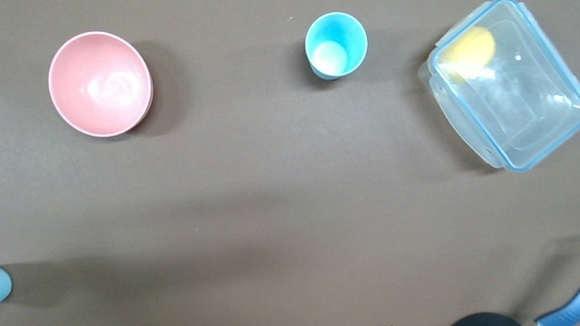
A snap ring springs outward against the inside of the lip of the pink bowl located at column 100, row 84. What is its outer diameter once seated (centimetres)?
12.1
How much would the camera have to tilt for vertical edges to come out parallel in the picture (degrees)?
88
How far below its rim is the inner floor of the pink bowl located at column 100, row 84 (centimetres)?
3.9
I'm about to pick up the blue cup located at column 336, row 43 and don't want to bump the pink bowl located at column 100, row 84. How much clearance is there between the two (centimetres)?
21.0
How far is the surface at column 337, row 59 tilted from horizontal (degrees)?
4
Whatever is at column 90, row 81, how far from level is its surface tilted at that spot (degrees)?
28
